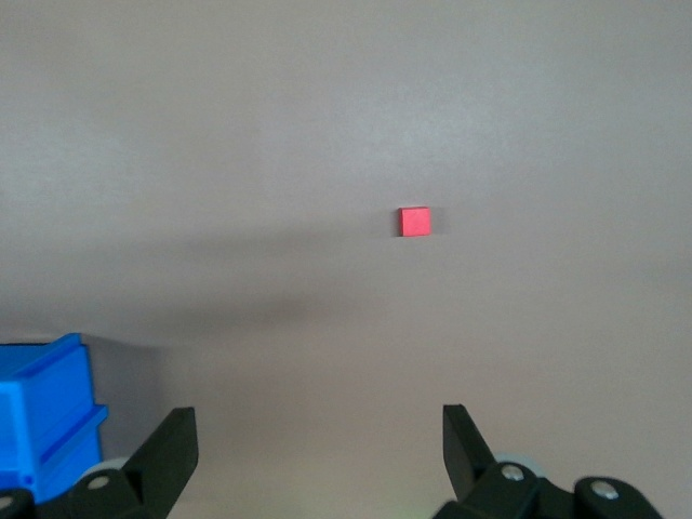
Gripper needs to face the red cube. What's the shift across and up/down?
10.3 centimeters to the right, then 7.2 centimeters up
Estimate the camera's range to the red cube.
55.9 centimeters
